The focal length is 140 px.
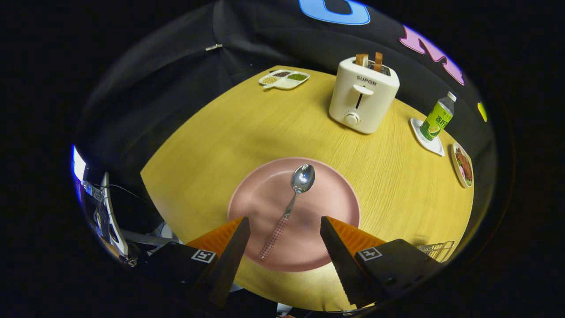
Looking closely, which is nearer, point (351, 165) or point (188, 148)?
point (351, 165)

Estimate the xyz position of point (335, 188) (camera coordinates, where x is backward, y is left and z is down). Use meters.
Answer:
(-0.225, -0.080, 0.044)

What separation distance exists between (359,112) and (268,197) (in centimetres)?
25.8

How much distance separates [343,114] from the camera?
0.286 m

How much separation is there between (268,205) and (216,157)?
6.54 inches

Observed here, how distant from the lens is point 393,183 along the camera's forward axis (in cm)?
23.1

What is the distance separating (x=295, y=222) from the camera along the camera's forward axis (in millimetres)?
203

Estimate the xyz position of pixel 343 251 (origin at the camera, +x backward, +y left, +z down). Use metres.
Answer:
(-0.077, -0.039, 0.069)

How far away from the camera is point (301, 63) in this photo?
585mm

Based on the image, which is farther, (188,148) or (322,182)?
(188,148)

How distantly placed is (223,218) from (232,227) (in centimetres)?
11.0

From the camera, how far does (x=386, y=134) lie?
0.300 metres

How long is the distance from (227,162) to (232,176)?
4.0 centimetres

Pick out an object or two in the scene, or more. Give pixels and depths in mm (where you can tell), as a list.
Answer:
- white toaster (363,95): 214 mm
- wire cutlery holder (437,249)
- spoon (298,189): 230 mm
- pink plate (335,212): 208 mm
- counter (220,132): 327 mm
- divided tray (284,79): 452 mm

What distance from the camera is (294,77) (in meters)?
0.458

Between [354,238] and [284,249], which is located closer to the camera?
[354,238]

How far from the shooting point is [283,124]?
0.329 metres

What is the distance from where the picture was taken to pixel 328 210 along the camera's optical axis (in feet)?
0.693
